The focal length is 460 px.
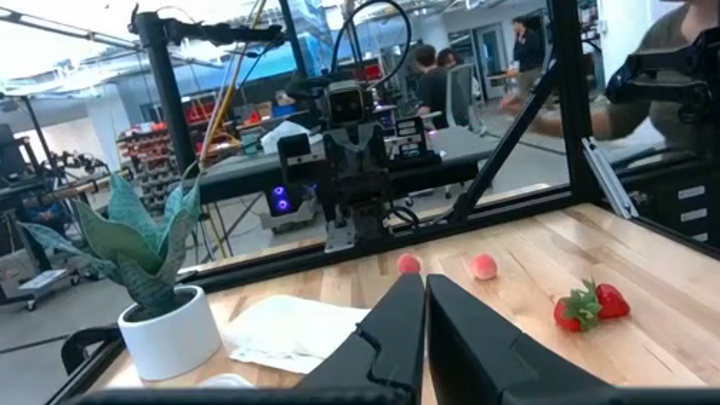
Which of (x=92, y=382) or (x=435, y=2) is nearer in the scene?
(x=92, y=382)

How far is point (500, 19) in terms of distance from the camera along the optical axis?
315.5 cm

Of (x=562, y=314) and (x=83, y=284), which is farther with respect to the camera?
(x=83, y=284)

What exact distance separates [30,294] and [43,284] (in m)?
0.125

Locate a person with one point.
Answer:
(693, 32)

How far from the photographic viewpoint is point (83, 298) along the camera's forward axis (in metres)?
2.836

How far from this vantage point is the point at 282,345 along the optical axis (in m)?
0.430

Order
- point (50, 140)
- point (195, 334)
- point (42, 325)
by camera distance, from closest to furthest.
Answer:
point (195, 334), point (42, 325), point (50, 140)

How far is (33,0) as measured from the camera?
325.3 centimetres

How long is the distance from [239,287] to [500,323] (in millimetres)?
544

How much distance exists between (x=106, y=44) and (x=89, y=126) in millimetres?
638

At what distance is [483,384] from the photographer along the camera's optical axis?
62 millimetres

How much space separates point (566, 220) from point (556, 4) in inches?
11.53

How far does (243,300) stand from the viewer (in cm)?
54.5

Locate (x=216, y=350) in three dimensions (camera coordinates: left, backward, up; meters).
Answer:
(0.139, -0.451, -0.144)

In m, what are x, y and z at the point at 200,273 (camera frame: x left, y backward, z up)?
(0.215, -0.634, -0.096)

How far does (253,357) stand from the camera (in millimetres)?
422

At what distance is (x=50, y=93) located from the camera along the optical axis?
11.818 ft
